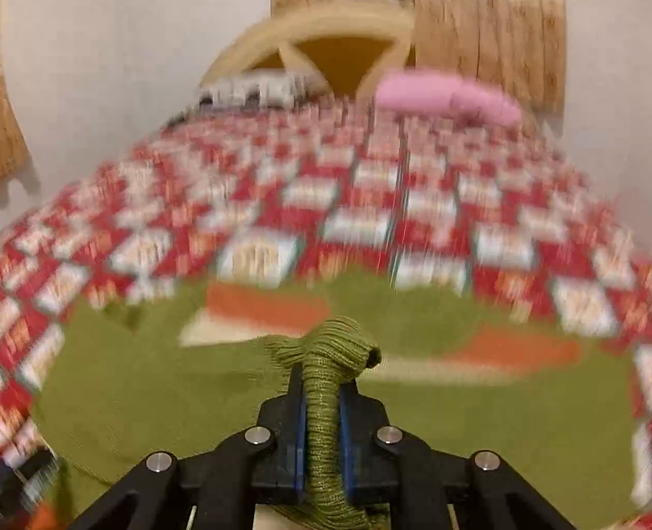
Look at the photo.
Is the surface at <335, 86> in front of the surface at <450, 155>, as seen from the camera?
no
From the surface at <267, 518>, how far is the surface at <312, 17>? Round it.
approximately 179 centimeters
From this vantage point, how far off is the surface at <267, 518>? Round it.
approximately 13 centimeters
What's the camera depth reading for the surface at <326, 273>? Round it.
approximately 32 centimeters
